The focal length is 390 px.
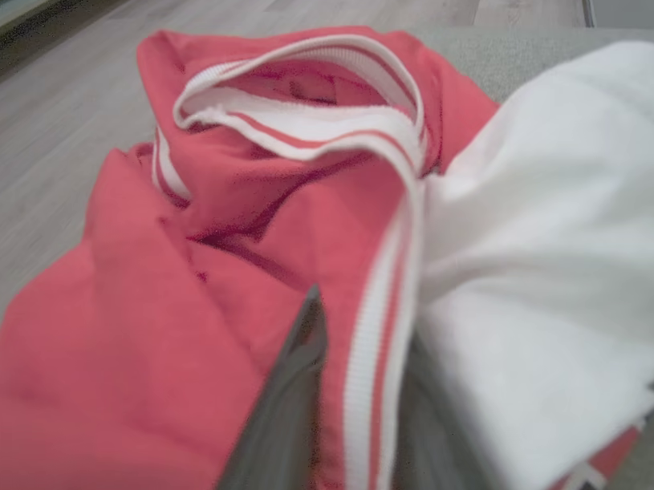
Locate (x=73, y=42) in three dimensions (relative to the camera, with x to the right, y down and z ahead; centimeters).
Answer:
(-98.7, -79.2, 159.6)

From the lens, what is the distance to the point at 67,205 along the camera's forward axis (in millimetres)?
886

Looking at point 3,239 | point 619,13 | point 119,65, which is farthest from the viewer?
point 119,65

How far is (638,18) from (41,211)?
1141mm

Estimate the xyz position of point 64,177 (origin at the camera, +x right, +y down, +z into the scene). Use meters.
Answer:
(-0.618, -0.158, 0.961)

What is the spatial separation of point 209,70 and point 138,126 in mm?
1058

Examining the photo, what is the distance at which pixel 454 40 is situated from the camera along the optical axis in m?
0.233

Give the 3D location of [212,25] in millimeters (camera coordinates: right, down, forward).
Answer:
(-403, -777, 1439)

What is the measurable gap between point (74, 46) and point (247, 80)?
72.60 inches

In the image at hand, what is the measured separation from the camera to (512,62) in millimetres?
201

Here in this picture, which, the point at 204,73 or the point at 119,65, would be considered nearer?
the point at 204,73

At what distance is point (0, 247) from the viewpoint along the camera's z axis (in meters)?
0.834

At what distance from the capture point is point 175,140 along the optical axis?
4.99 inches

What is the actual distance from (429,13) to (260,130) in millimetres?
1342

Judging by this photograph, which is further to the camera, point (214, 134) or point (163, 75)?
point (163, 75)

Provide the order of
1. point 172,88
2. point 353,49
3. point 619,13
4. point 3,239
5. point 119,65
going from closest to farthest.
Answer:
point 353,49
point 172,88
point 619,13
point 3,239
point 119,65

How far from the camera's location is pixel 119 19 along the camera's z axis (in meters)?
1.672

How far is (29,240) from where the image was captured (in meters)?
0.828

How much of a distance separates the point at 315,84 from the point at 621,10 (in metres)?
0.718

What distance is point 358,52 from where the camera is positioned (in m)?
0.120

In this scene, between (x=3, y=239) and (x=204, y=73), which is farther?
(x=3, y=239)

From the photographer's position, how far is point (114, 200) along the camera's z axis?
139mm
